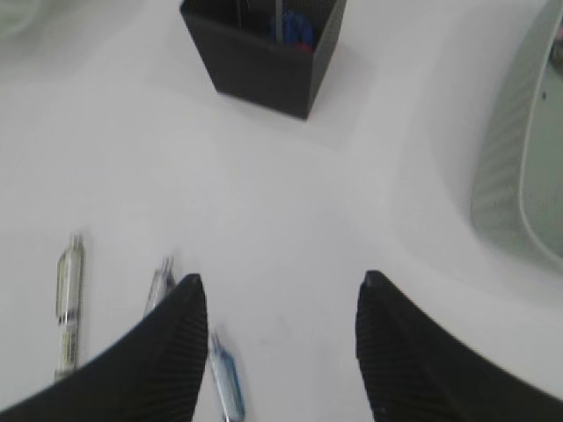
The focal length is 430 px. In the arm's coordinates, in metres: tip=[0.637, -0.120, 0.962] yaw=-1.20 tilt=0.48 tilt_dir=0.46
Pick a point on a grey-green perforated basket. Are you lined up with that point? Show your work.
Grey-green perforated basket: at (520, 149)
Where the gripper would land: (285, 244)
Gap right in the picture ~ 0.118 m
Gap up in the picture ~ 0.053 m
Picture right, in the arm's axes = (cos(yaw), sin(yaw)) = (cos(-1.20), sin(-1.20)) = (0.362, -0.932)
Picture up, in the arm's axes = (-sin(yaw), cos(yaw)) = (0.932, 0.362)
Move = gap right * picture right + gap up * picture up = 0.118 * (0.362, -0.932) + 0.053 * (0.932, 0.362) = (0.092, -0.091) m
Goal = tip + move = (0.637, -0.120) + (0.092, -0.091) = (0.729, -0.211) m
Distance to move = sqrt(0.092**2 + (-0.091)**2) = 0.129 m
Lined up (within 0.02 m)? 0.129 >= 0.02, so no
